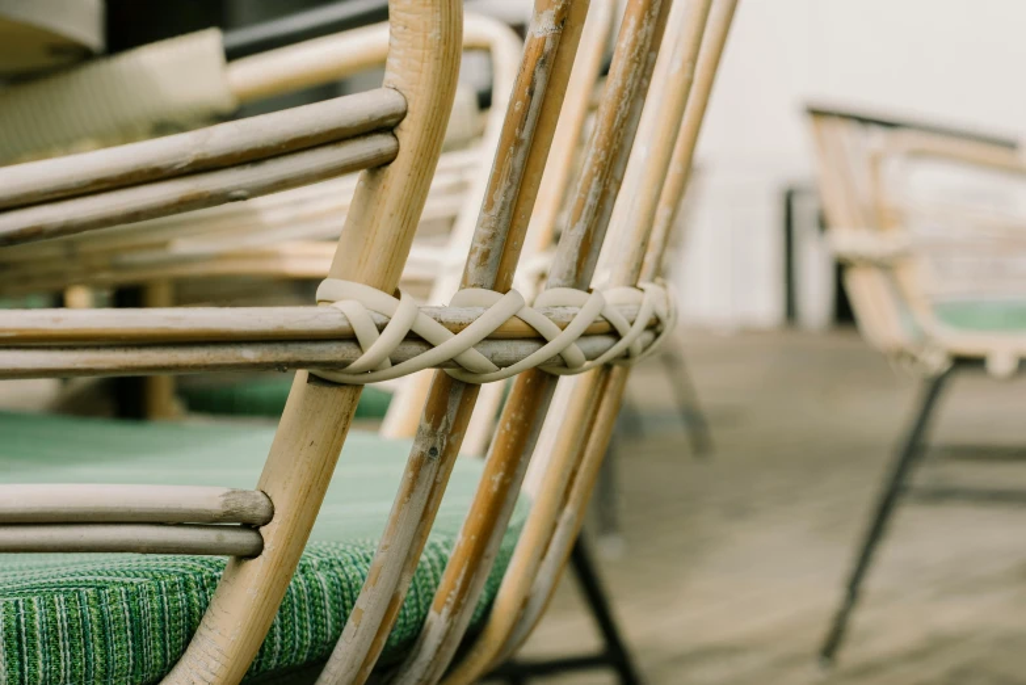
Check if the chair leg located at (883, 515) is closer to camera than the white rope wrapping located at (486, 326).
[A] No
[B] Yes
Answer:
[A] No
What depth would a depth sensor at the camera report for the spot at pixel (884, 311)?
[A] 94 centimetres
[B] 177 centimetres
[C] 50 centimetres
Answer:
[B] 177 centimetres
Work out how far the spot at pixel (378, 184) is from the camera's viewpoint.
[A] 24 centimetres
[B] 85 centimetres
[C] 45 centimetres
Answer:
[B] 85 centimetres
Guess how far the spot at pixel (306, 164) is from the lens.
[A] 84 centimetres
[B] 121 centimetres
Answer:
[A] 84 centimetres
